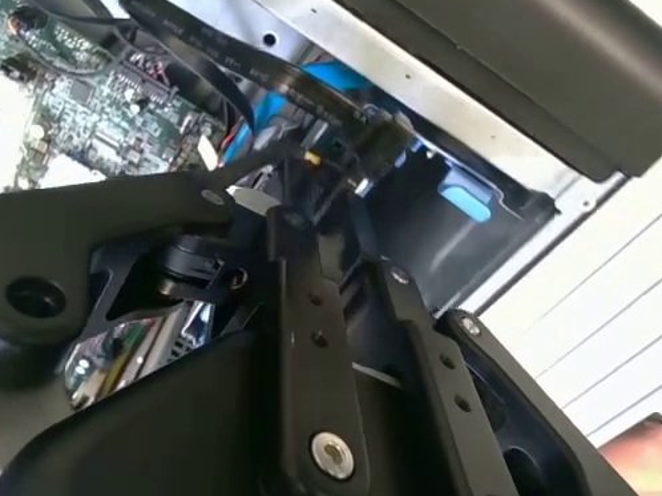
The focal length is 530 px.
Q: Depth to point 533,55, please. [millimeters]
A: 128 millimeters
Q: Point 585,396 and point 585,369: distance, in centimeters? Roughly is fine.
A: 3 centimeters
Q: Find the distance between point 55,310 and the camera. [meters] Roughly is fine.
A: 0.07 meters
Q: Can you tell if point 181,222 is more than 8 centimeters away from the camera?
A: yes
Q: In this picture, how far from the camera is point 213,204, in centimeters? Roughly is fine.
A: 11 centimeters
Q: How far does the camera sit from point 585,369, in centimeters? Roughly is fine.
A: 40 centimeters
